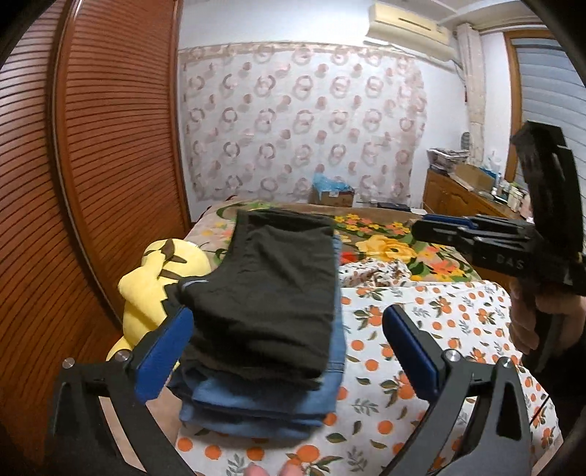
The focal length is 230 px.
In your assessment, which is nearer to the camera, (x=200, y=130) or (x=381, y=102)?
(x=381, y=102)

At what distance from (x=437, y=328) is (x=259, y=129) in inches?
75.52

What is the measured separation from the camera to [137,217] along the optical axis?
0.740 meters

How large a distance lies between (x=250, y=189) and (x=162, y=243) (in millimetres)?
1516

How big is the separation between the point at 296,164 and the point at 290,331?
1.935 m

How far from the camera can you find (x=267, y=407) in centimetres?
15.8

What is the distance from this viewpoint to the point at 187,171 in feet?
6.409

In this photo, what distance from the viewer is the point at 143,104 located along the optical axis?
63.8 cm

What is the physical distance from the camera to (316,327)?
16.9 cm

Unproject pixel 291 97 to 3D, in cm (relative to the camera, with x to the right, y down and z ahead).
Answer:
(3.5, -125.1, 161.3)

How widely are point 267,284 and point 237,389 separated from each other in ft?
0.338

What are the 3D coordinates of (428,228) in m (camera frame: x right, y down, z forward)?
(0.138, -0.017, 0.189)

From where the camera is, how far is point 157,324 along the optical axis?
1.436 feet

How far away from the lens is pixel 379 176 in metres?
1.918

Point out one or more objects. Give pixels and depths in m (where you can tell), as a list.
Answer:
- yellow plush toy [154,278]: 0.511 m
- ring-print curtain [300,124]
- wood cabinet [454,194]: 1.505 m
- bed [457,323]: 0.310 m

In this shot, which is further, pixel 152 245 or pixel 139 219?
pixel 139 219

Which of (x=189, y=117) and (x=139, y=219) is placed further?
(x=189, y=117)

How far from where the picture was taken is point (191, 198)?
2.104 metres
